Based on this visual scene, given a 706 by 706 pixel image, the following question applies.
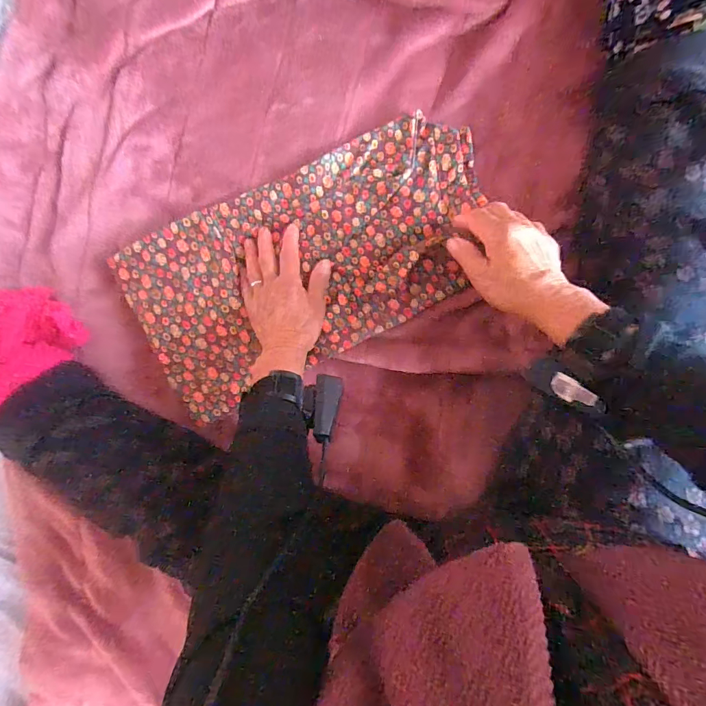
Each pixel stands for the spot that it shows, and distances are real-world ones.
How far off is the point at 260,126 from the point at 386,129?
0.16m

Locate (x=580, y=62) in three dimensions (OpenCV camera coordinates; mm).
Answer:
(244, -311, 425)

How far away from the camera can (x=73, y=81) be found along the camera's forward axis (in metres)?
0.49

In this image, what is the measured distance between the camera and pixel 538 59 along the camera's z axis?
0.43 metres

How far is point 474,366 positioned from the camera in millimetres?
480

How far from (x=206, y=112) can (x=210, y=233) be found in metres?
0.15

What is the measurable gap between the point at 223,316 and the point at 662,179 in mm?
486

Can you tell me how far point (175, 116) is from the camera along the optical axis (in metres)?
0.49

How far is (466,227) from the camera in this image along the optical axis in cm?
40.3

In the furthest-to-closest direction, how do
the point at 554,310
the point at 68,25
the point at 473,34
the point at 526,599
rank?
the point at 68,25, the point at 473,34, the point at 554,310, the point at 526,599

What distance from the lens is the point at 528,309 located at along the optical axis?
1.179ft

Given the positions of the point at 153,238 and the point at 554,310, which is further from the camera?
the point at 153,238

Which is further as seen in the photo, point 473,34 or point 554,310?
point 473,34

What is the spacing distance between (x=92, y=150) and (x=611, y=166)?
0.61 meters

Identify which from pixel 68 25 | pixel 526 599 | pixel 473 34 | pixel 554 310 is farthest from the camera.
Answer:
pixel 68 25

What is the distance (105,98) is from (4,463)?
0.49m

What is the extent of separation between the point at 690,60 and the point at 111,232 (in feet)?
2.15

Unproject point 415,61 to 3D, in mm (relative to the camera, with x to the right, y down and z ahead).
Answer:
(72, -339, 461)

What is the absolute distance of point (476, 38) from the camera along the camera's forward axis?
0.44 m

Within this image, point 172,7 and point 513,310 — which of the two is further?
point 172,7

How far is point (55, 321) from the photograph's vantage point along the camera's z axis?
512 mm

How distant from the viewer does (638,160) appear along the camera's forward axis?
398 mm

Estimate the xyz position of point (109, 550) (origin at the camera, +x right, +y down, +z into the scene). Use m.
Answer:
(-0.339, 0.274, 0.552)
